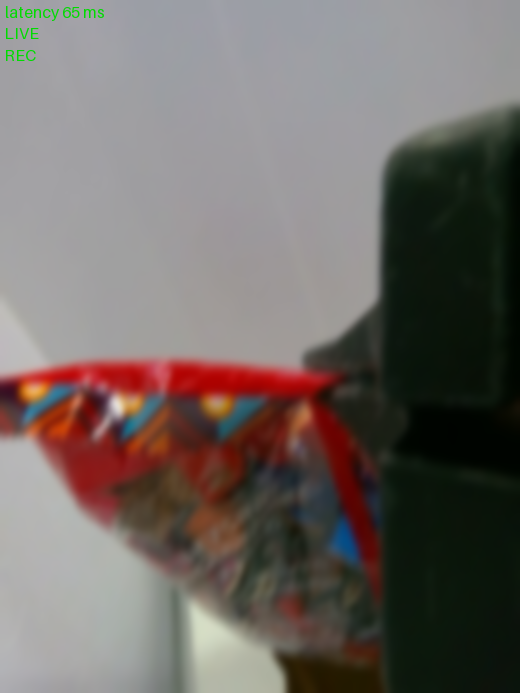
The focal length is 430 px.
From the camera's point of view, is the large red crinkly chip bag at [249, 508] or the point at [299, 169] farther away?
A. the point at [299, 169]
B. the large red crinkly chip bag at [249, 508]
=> A. the point at [299, 169]
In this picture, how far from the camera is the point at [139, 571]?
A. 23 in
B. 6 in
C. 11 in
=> A. 23 in
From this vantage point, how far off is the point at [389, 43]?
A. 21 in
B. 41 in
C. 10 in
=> A. 21 in
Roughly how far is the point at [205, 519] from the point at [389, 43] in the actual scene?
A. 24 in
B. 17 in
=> A. 24 in
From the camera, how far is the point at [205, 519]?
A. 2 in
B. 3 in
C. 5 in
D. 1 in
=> C. 5 in
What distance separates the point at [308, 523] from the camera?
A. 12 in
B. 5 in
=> B. 5 in
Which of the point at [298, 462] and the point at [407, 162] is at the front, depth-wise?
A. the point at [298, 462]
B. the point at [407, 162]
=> B. the point at [407, 162]
